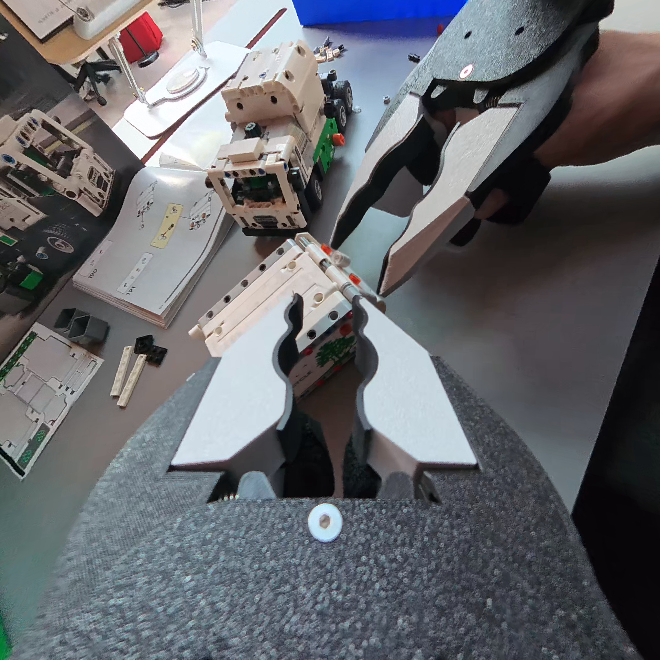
Prompt: Estimate depth: the white-and-green lego truck seen at 271,142.
Response: 21.6 centimeters from the camera.

Prompt: Tell me the distance between the camera and the spot at pixel 435,474.
Response: Approximately 6.2 centimeters.

Prompt: If you stretched a string from the sticker sheet seen at 39,389 straight to the white-and-green lego truck seen at 271,142, how long would it be?
Response: Around 33.5 centimeters, point to point.

Prompt: Which one is farther, camera-wise: the sticker sheet seen at 39,389 or the spot at pixel 198,17?
Response: The spot at pixel 198,17 is the more distant one.

Prompt: Give the depth of the open instruction booklet seen at 153,243 relative to the camera.
Response: Close to 32.2 centimeters.

Prompt: Check whether the distance from the camera to the spot at pixel 266,182 exceeds 40 centimeters. Return a boolean.
Response: False

Prompt: How far is the spot at pixel 311,137 from where the picture was taken?
Response: 24.1 centimeters or so.

Prompt: How far is the spot at pixel 198,17 located from the open instruction booklet seen at 153,243?
Response: The distance is about 40.3 centimeters.

